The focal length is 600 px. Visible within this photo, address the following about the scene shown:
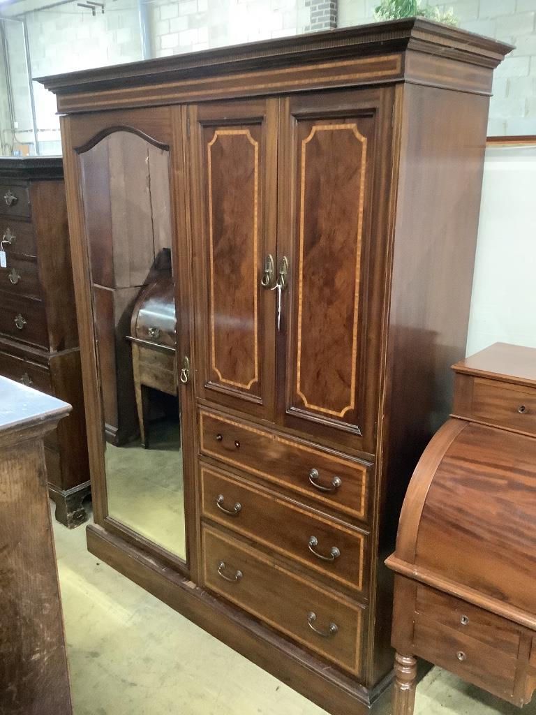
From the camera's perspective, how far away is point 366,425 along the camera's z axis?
144 cm

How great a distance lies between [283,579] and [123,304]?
104 centimetres

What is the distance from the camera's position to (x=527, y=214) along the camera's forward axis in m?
1.66

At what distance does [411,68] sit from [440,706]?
1.65 meters

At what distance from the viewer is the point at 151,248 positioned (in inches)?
75.1

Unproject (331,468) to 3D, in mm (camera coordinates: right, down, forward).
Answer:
(160, 283, 1533)

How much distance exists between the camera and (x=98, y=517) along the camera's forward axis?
2375 millimetres

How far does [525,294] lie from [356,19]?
6.38ft

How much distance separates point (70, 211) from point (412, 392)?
1287 millimetres

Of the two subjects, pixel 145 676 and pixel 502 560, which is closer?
pixel 502 560

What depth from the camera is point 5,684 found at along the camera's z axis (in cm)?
105

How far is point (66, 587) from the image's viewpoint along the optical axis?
2.22 meters

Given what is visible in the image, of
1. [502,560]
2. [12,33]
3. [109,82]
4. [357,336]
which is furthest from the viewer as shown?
[12,33]

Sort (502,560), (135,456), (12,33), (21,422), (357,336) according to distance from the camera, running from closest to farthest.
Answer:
1. (21,422)
2. (502,560)
3. (357,336)
4. (135,456)
5. (12,33)

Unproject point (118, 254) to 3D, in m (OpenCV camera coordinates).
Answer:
(-0.50, -0.35, 2.03)

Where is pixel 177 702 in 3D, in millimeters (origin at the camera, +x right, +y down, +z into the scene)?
(-261, 993, 1740)

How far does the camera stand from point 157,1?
395 cm

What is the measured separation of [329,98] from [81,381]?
5.49 feet

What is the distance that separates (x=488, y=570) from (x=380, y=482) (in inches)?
12.6

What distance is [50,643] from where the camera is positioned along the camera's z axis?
43.4 inches

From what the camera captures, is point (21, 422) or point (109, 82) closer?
point (21, 422)

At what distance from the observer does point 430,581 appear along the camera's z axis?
1.27 meters
